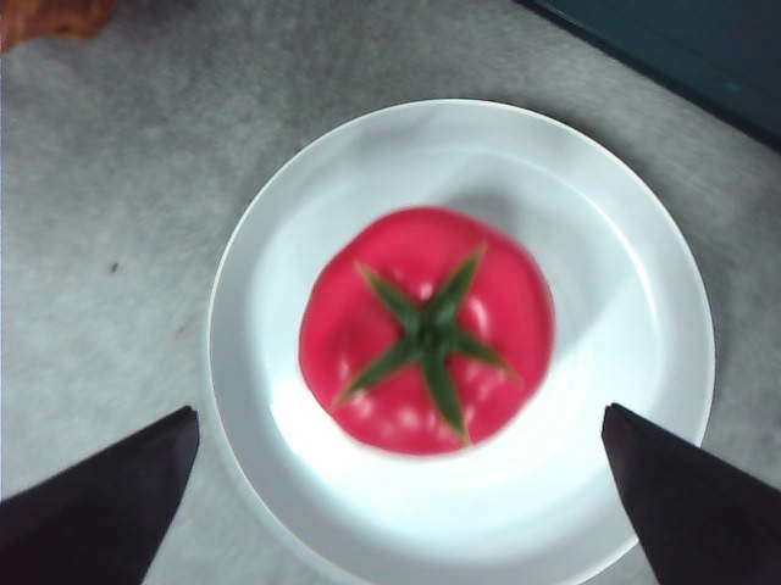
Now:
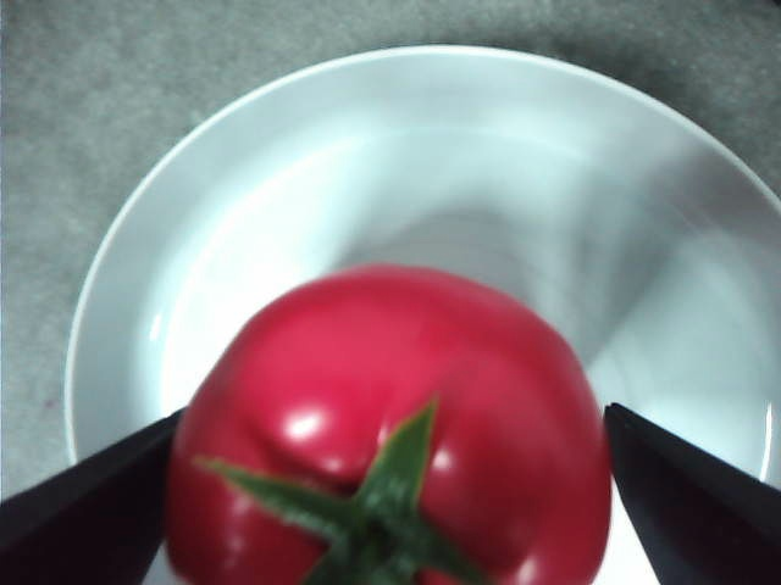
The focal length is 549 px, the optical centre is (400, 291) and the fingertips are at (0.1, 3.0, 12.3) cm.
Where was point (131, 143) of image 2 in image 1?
[259, 156]
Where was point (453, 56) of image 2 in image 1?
[469, 106]
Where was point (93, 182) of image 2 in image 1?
[231, 180]
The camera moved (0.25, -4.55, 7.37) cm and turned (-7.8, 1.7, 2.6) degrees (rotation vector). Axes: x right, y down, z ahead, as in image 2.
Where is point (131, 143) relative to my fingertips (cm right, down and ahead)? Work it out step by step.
Match in image 1: (259, 156)
Lens distortion: small
Without the rotation = (259, 156) rotated by (7.8, -1.7, -2.6) degrees = (227, 79)
Disparity in x = 227 − 131 = 96 px
Pixels from centre = 227 − 400 = -173 px
Depth = (focal length × move right − pixels from centre × move ahead) / disparity = (549 × 0.25 − (-173) × 7.37) / 96 = (137.25 − (-1275.01)) / 96 = 1412.26 / 96 = 14.7 cm
Right of the camera = (x − centre x) × depth / focal length = (131 − 400) × 14.7 / 549 = -7.2 cm
Down from the camera = (y − centre y) × depth / focal length = (143 − 291) × 14.7 / 549 = -4.0 cm
Offset = (right, down, depth) − fingertips = (-7.2, -4.0, 14.7) − (0.1, 3.0, 12.3) = (-7.3, -7.0, 2.4) cm
Would closing now pinch that exact spot? no
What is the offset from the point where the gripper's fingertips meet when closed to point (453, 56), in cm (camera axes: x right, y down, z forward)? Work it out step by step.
Match in image 1: (469, 106)
Lens distortion: small
Without the rotation = (469, 106) rotated by (7.8, -1.7, -2.6) degrees = (445, 16)
Disparity in y = 16 − 56 = -40 px
Pixels from centre = 16 − 291 = -275 px
Depth = (focal length × move down − pixels from centre × move ahead) / disparity = (549 × (-4.55) − (-275) × 7.37) / (-40) = (-2497.95 − (-2026.75)) / (-40) = -471.2 / (-40) = 11.8 cm
Right of the camera = (x − centre x) × depth / focal length = (453 − 400) × 11.8 / 549 = 1.1 cm
Down from the camera = (y − centre y) × depth / focal length = (56 − 291) × 11.8 / 549 = -5.1 cm
Offset = (right, down, depth) − fingertips = (1.1, -5.1, 11.8) − (0.1, 3.0, 12.3) = (1.0, -8.1, -0.5) cm
Would closing now pinch that exact spot? no
